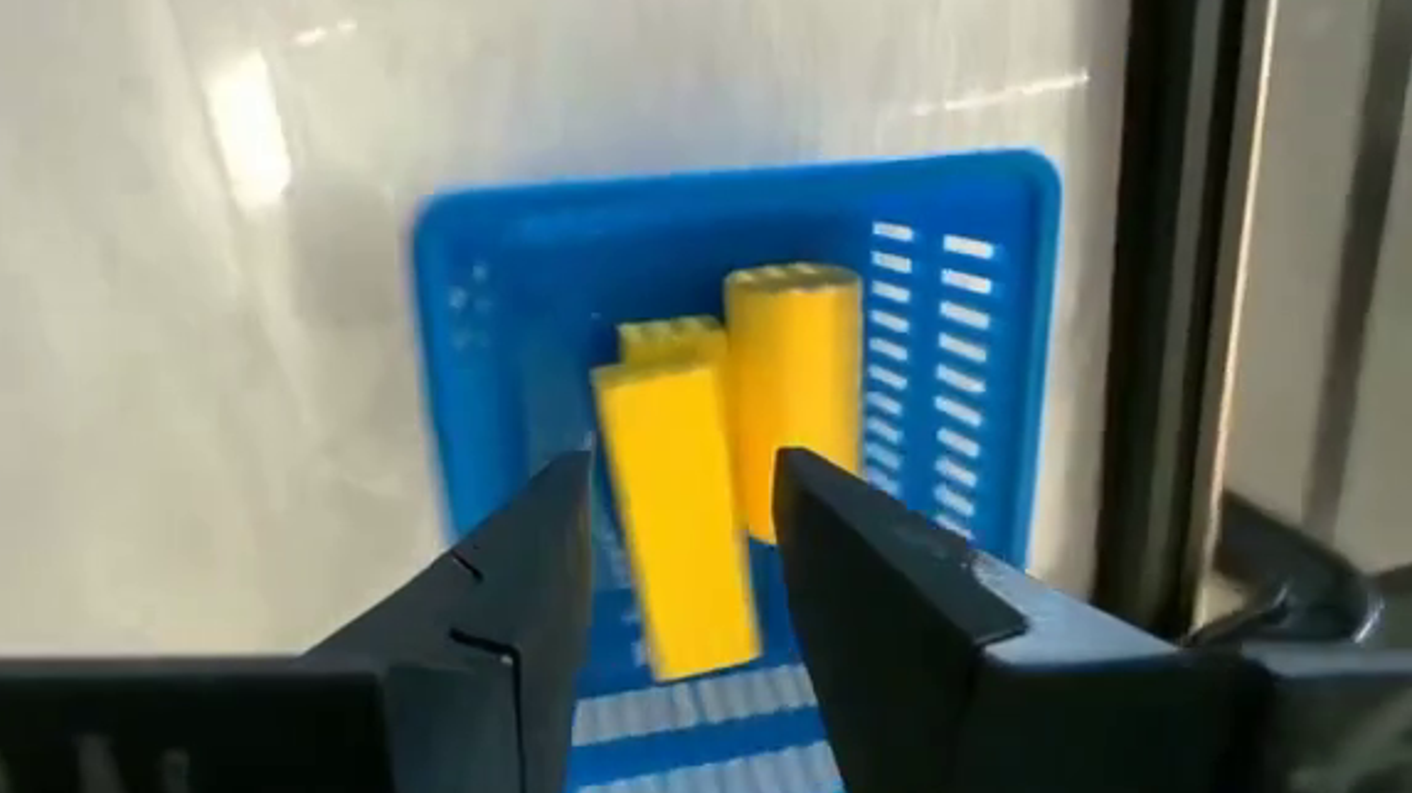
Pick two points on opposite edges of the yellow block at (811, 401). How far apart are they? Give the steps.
True size: about 2.8 cm
Edge pixels: (728, 404), (858, 400)
Size in the image = sqrt((858 - 728)^2 + (404 - 400)^2) = 130 px
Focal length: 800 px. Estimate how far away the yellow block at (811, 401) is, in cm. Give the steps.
Distance = focal length * true size / size in the image = 800 * 2.8 / 130 = 17.2 cm
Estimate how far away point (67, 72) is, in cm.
16.1
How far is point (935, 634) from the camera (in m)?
0.067
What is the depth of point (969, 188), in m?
0.143
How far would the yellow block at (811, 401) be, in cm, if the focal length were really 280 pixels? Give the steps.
Distance = focal length * true size / size in the image = 280 * 2.8 / 130 = 6.0 cm
